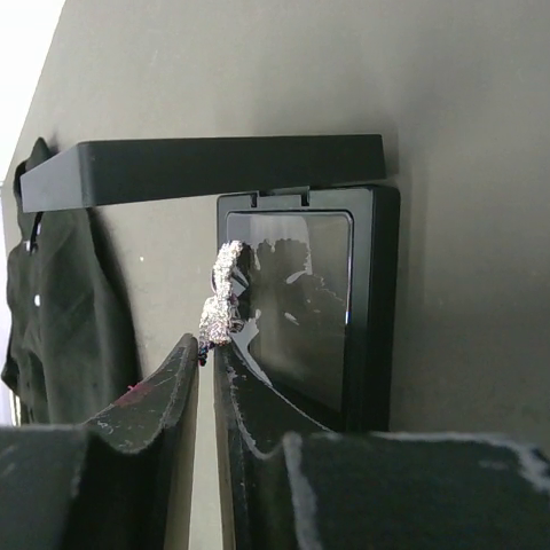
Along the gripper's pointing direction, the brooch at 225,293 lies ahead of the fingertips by 0.2 in.
